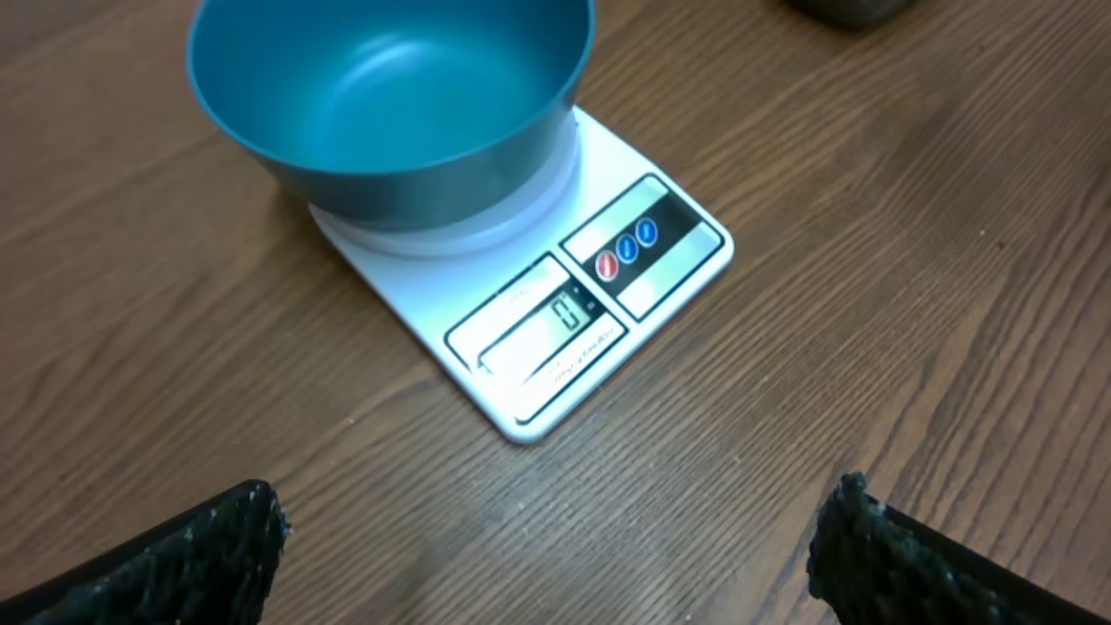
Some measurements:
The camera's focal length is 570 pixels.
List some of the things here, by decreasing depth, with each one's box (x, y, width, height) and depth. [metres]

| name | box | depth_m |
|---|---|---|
| teal bowl | [187, 0, 408, 231] | 0.289 |
| white digital kitchen scale | [312, 108, 422, 335] | 0.264 |

